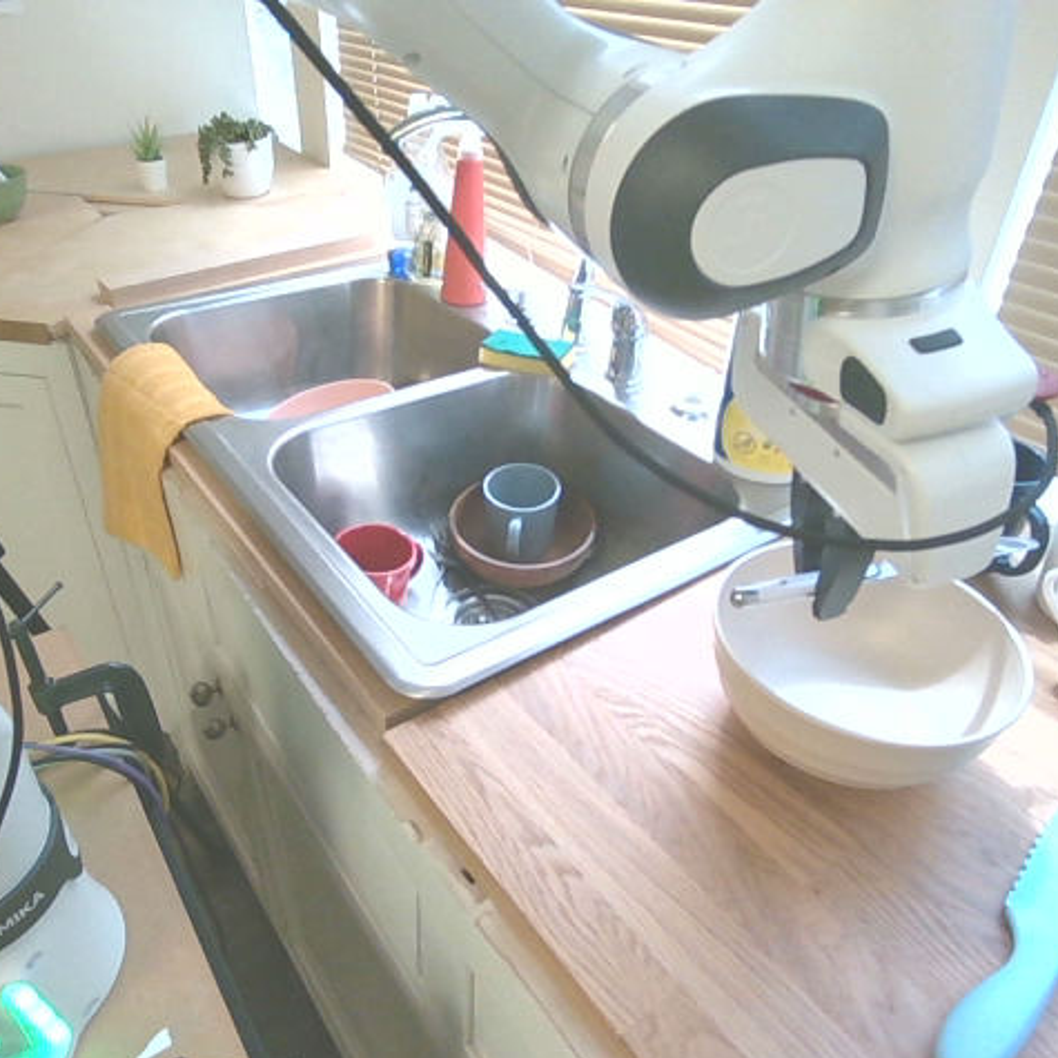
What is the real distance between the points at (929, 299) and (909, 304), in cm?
0.9
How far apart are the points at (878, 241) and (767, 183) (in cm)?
7.6
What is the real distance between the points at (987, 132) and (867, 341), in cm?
8.8
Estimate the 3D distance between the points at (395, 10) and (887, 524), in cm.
31.7
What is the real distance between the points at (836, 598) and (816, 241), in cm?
25.2
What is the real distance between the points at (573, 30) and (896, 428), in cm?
22.9
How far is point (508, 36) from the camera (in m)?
0.38
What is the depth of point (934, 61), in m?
0.32
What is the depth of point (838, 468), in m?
0.45
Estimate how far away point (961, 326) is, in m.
0.38
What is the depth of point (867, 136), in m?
0.32
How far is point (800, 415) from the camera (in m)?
0.47
